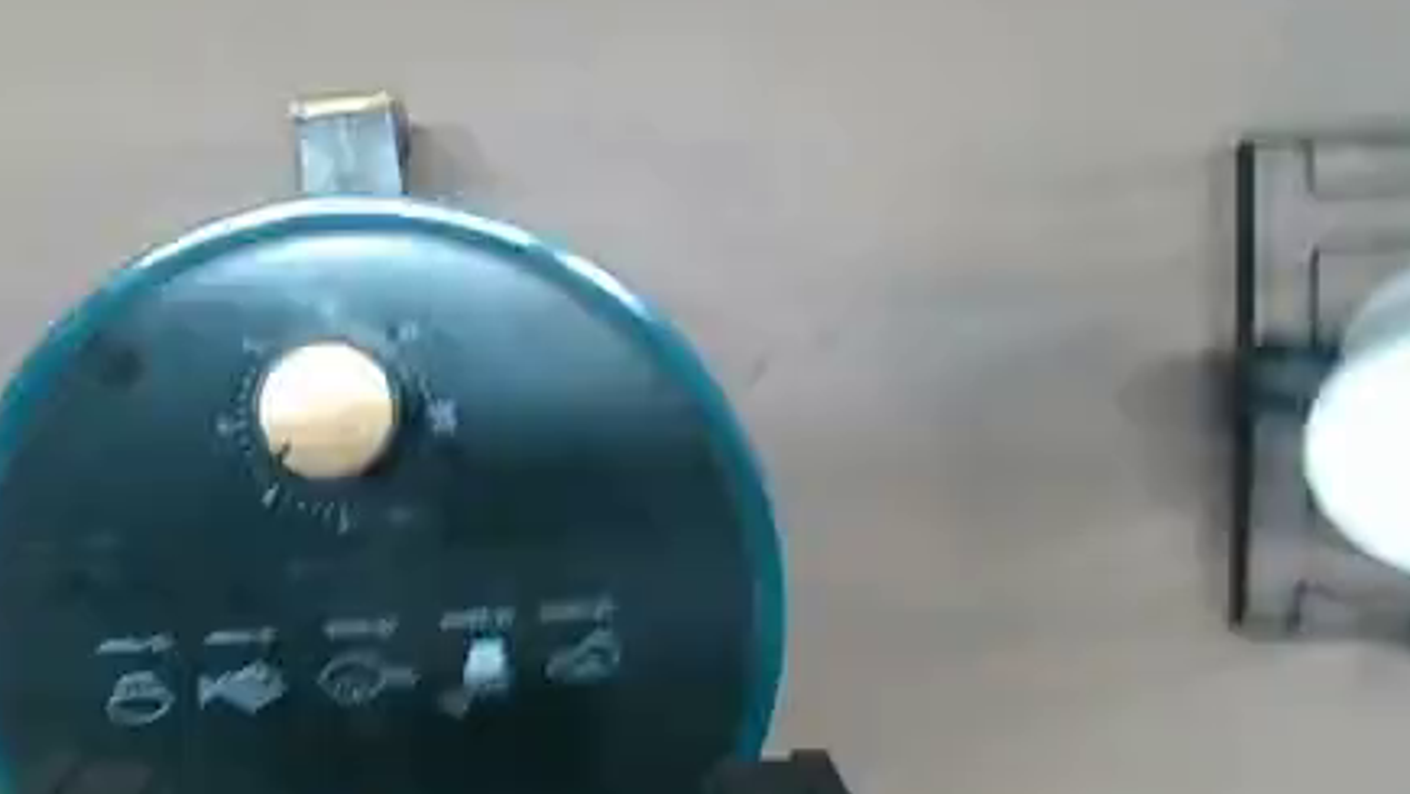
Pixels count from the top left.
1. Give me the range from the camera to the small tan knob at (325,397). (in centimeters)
28.6 centimeters.
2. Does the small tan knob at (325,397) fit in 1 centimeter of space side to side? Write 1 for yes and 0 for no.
0
